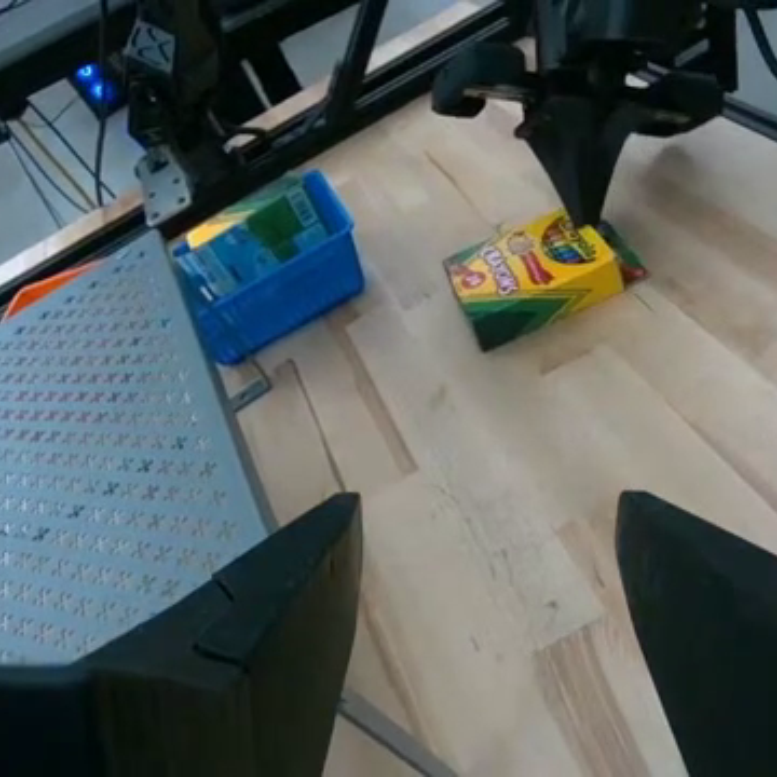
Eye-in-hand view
forward reach from the jaw tips to the blue basket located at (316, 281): 0.406 m
Euclidean distance to the box located at (532, 277) from fingertips: 0.341 m
the blue basket lateral position vs fingertips: left by 0.093 m
